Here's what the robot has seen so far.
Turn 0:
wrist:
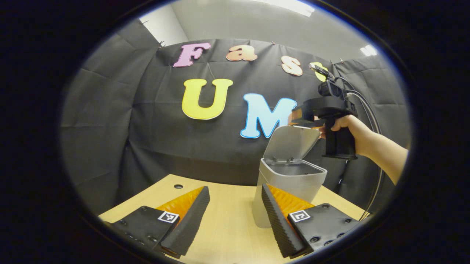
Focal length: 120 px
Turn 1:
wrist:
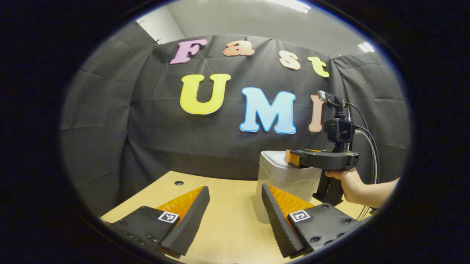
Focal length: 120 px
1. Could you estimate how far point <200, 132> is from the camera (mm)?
791 millimetres.
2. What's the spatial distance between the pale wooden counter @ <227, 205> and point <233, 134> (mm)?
501 millimetres.
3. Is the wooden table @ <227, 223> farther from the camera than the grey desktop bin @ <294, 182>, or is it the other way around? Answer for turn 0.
The wooden table.
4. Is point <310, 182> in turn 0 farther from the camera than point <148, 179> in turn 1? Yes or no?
No.
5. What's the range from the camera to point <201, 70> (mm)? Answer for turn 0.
796 millimetres.
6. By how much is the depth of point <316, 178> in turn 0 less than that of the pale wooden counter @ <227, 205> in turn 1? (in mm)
202 millimetres.
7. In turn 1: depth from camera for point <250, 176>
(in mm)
825 millimetres.
